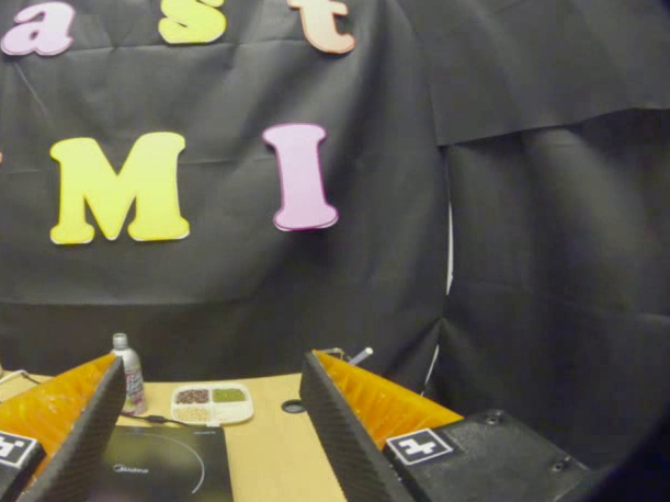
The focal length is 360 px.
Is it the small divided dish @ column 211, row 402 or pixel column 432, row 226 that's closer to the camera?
The small divided dish @ column 211, row 402

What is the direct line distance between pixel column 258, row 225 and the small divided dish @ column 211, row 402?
47.9 centimeters

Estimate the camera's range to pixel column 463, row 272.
96.7 centimeters

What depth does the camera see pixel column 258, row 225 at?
84.0 centimeters

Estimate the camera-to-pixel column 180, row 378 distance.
80.6 centimeters

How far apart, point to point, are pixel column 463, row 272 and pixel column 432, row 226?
17.3 centimeters

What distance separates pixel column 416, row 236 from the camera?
97.3 centimeters

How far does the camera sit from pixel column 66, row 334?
67.1 centimeters

